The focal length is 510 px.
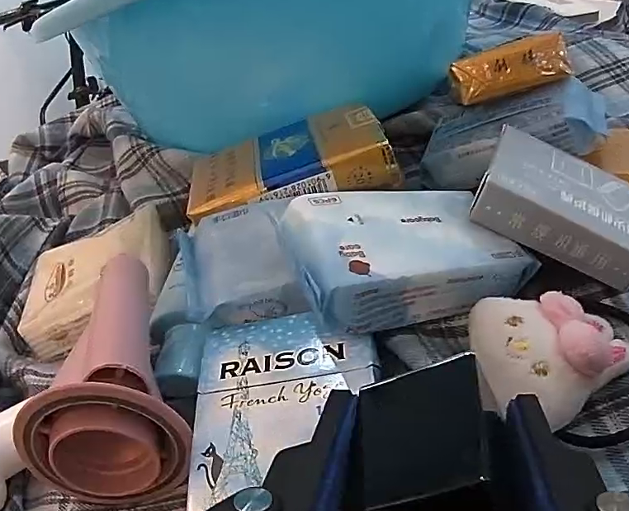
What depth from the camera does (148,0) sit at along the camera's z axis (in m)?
0.183

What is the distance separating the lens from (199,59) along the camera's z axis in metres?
0.210

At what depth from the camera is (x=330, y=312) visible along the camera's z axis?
0.135 m

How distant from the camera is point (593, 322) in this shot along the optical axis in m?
0.138

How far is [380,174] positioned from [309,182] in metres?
0.028

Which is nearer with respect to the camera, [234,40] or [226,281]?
[226,281]

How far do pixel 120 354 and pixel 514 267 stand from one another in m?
0.122

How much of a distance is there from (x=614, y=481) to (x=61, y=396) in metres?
0.150

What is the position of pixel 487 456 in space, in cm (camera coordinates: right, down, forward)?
(3.2, 3.8, 8.7)

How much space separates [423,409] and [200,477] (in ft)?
0.200

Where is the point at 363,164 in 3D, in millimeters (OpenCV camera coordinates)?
(18, -35, 193)

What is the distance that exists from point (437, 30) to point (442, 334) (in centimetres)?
16.8

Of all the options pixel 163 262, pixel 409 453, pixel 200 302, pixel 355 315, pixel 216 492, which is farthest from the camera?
pixel 163 262

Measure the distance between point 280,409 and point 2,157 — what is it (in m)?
1.548

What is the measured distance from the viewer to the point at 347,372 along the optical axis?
0.451 ft

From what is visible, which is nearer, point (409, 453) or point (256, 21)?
point (409, 453)

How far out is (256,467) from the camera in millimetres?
118

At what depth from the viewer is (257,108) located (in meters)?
0.231

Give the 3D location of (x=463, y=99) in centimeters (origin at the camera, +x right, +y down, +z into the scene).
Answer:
(6.2, -6.8, 20.4)

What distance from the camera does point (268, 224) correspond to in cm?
17.5

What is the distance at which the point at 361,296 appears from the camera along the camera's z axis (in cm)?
13.6

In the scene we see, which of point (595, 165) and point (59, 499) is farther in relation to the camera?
point (595, 165)

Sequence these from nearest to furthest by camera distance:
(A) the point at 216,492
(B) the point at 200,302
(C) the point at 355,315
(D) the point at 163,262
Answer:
(A) the point at 216,492
(C) the point at 355,315
(B) the point at 200,302
(D) the point at 163,262
